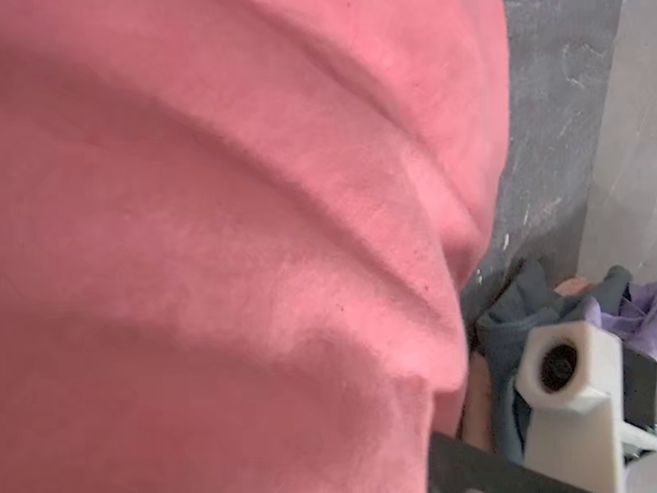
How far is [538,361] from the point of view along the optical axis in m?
0.215

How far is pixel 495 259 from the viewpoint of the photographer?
33.8 centimetres

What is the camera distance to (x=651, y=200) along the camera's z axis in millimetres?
522

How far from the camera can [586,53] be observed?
0.415 meters

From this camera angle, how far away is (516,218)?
356 mm

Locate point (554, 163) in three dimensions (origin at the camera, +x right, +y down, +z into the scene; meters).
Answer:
(0.162, -0.053, 0.399)

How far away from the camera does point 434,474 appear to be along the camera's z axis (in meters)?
0.117

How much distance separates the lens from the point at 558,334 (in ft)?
0.689

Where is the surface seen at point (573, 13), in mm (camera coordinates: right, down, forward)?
(160, -138, 375)

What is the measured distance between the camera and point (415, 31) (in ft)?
0.567

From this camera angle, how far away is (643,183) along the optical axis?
52.4 centimetres

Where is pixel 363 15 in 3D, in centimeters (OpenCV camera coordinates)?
(1.0, -5.5, 15.4)
